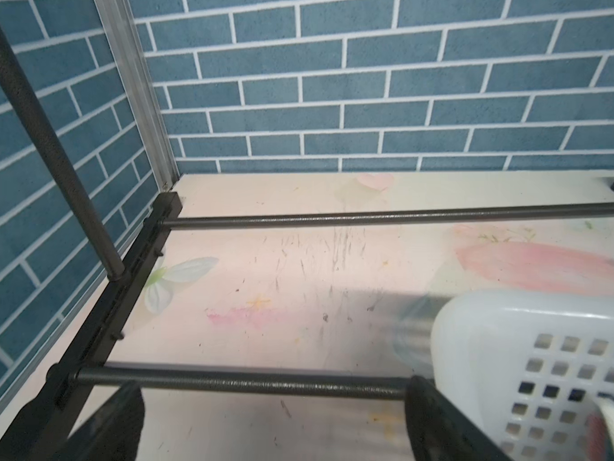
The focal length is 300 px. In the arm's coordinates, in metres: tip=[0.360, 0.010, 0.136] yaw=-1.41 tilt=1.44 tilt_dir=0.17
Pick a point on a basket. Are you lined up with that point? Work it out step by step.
Basket: pixel (529, 353)
Where the gripper would land, going straight down: below the picture
Offset right in the picture: about 0.113 m
Offset up in the picture: about 0.027 m
Picture right, in the arm's axes = (cos(yaw), sin(yaw)) = (cos(-1.41), sin(-1.41)) = (0.160, -0.987)
Picture up, in the arm's axes = (-sin(yaw), cos(yaw)) = (0.987, 0.160)
Move = offset right * picture right + offset up * picture up = 0.113 * (0.160, -0.987) + 0.027 * (0.987, 0.160) = (0.045, -0.107) m
Goal = tip + move = (0.360, 0.010) + (0.045, -0.107) = (0.405, -0.097) m
Distance to move = sqrt(0.045^2 + (-0.107)^2) = 0.116 m
Lined up (within 0.02 m)? 0.116 >= 0.02, so no
